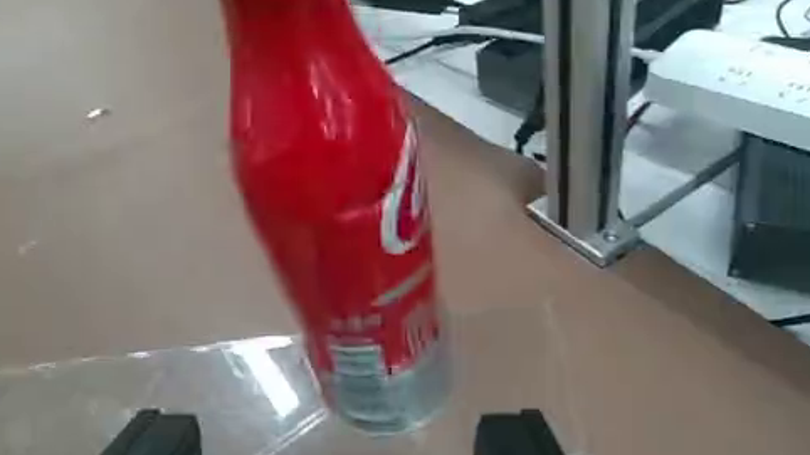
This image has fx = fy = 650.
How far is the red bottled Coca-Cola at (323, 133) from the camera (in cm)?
16.6
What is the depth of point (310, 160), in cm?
15.9
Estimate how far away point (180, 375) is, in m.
0.269
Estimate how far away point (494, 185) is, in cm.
55.6
